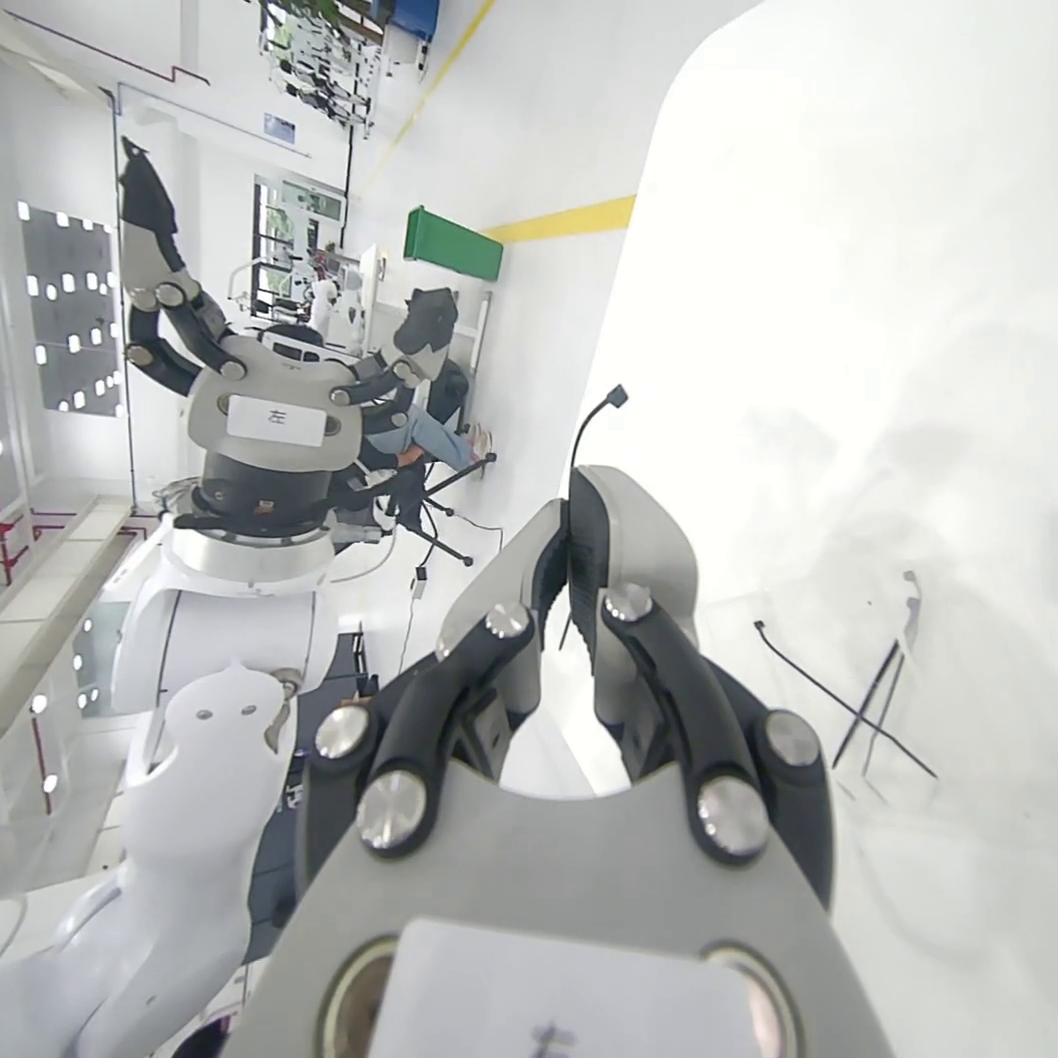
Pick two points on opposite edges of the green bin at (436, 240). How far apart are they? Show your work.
Physical size ≈ 47.7 cm
Opposite edges: (407, 231), (502, 256)
Size in pixels = √((502 - 407)² + (256 - 231)²) = 98 px
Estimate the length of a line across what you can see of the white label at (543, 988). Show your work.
Physical size ≈ 3.5 cm
Opposite edges: (387, 988), (745, 988)
Size in pixels = 745 - 387 = 358 px
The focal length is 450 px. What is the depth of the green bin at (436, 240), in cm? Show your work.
Depth = focal length · physical size / size in pixels = 450 · 47.7 / 98 = 219.0 cm
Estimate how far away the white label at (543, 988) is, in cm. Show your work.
Depth = focal length · physical size / size in pixels = 450 · 3.5 / 358 = 4.4 cm
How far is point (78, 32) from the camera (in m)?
4.522
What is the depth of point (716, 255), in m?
0.309
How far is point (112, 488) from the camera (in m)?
5.839
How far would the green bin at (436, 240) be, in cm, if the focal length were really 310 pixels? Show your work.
Depth = focal length · physical size / size in pixels = 310 · 47.7 / 98 = 150.9 cm
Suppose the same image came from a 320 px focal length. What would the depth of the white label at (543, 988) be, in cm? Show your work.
Depth = focal length · physical size / size in pixels = 320 · 3.5 / 358 = 3.1 cm
